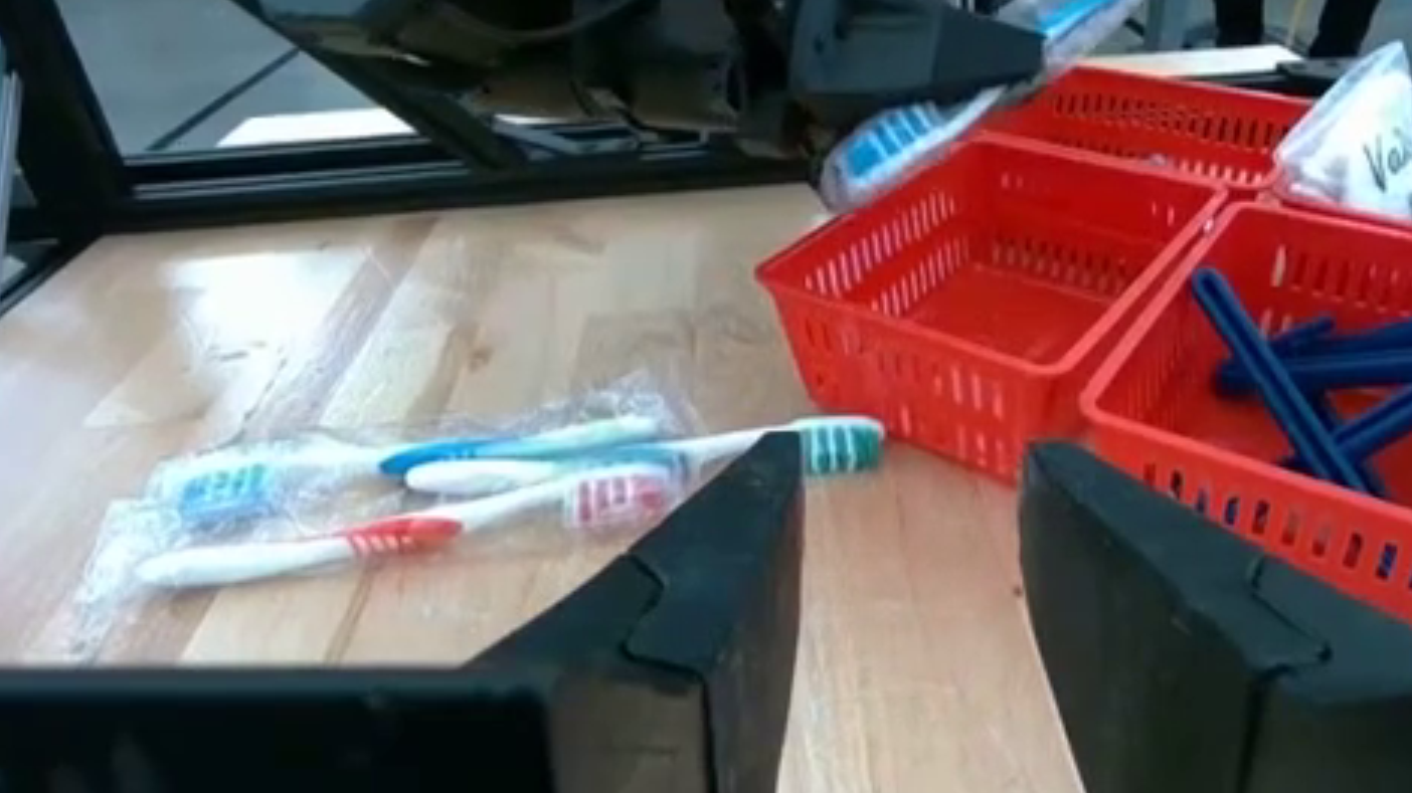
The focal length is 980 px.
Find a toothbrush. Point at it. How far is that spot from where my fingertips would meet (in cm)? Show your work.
Where the fingertips would meet: at (904, 467), depth ≈ 10.9 cm
Toothbrush: at (607, 496), depth ≈ 30.8 cm
Ahead = object depth − fingertip depth = 30.8 − 10.9 = 19.9 cm
Right of the fingertips ≈ -7.4 cm
Down from the fingertips ≈ 4.3 cm
Total distance = √(ahead² + right² + down²) = √(19.9² + (-7.4)² + 4.3²) = 21.7 cm
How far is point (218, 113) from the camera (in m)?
3.057
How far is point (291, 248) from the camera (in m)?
0.493
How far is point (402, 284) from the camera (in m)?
0.452
